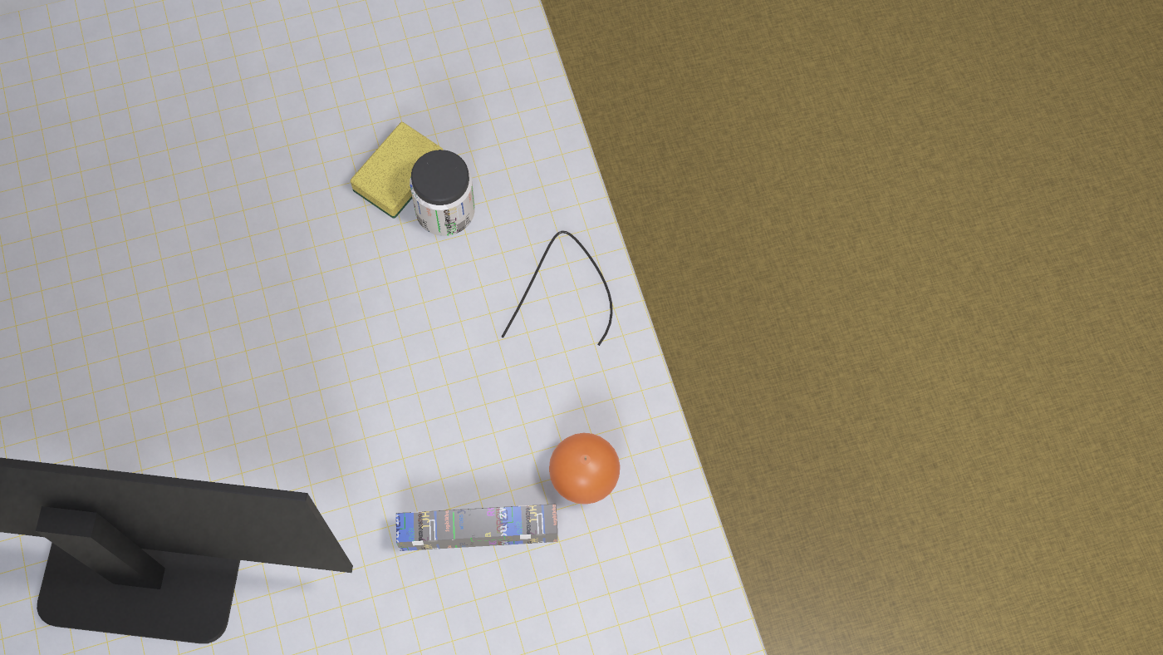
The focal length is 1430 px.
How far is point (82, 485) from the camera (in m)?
1.309
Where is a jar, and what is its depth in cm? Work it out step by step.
Pixel: (442, 193)
Opposite edges: (436, 150), (448, 234)
Size in pixels = sqrt((448 - 436)^2 + (234 - 150)^2) = 85 px
Actual size ≈ 11.0 cm
Depth = focal length * actual size / size in pixels = 1430 * 11.0 / 85 = 185.1 cm
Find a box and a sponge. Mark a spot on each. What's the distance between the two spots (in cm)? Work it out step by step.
Box: pixel (477, 527), depth ≈ 165.2 cm
Sponge: pixel (392, 169), depth ≈ 183.1 cm
Offset in the image plane ≈ 44.8 cm
Depth offset = 183.1 - 165.2 = 17.9 cm
Straight-line distance = sqrt(offset in the image plane^2 + depth offset^2) = sqrt(44.8^2 + 17.9^2) = 48.2 cm
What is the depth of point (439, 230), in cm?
181.2
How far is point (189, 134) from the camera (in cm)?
187.6
